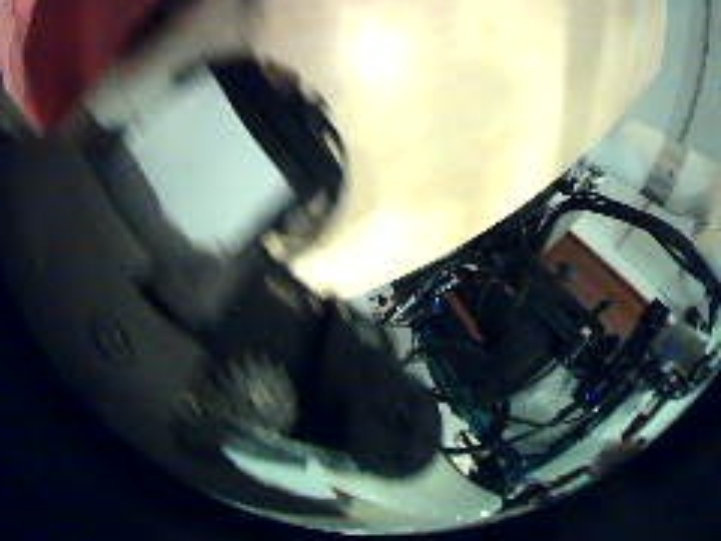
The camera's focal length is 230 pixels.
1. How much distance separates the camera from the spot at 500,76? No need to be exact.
Depth: 6 centimetres.
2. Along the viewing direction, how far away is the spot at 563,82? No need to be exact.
That's 8 centimetres.
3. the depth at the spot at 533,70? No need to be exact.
Estimated at 6 centimetres.
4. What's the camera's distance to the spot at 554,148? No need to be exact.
13 centimetres.
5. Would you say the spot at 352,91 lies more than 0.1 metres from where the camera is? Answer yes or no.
no
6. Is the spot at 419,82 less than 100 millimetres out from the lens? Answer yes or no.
yes
